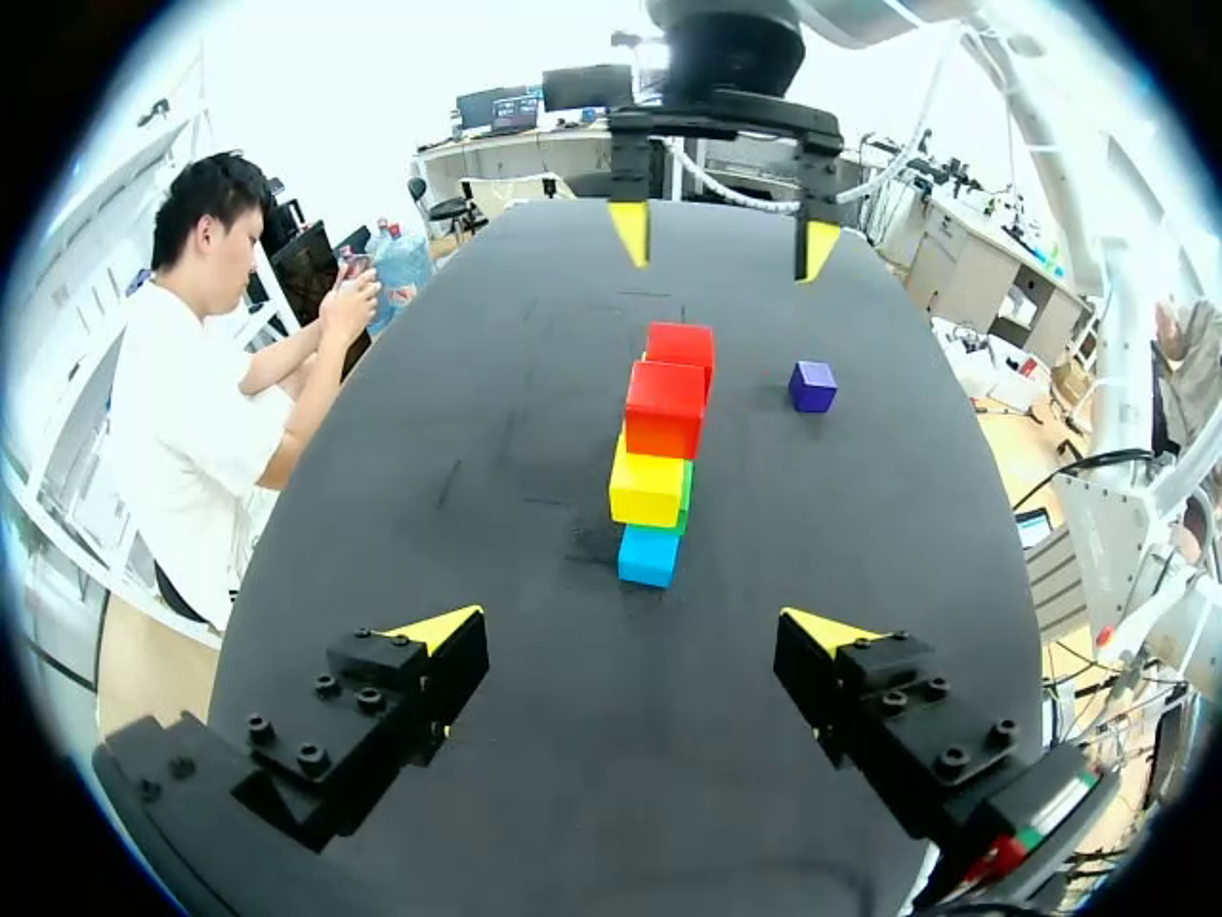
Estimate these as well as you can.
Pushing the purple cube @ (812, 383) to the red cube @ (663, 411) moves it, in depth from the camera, closer
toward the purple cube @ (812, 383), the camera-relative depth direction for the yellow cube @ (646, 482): farther
